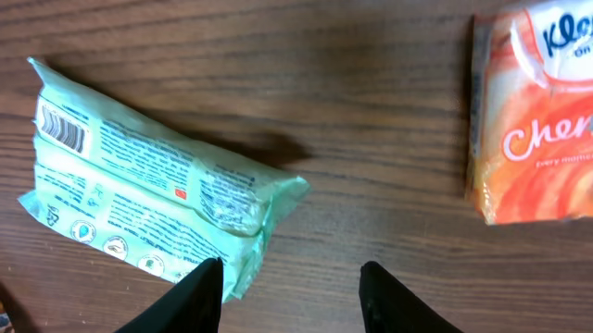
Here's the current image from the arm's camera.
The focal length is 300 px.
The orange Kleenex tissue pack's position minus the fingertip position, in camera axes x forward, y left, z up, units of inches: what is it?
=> (0.2, -3.2, 1.3)
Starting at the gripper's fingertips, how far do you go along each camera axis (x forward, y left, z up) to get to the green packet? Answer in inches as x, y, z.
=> (1.5, 2.2, 0.8)
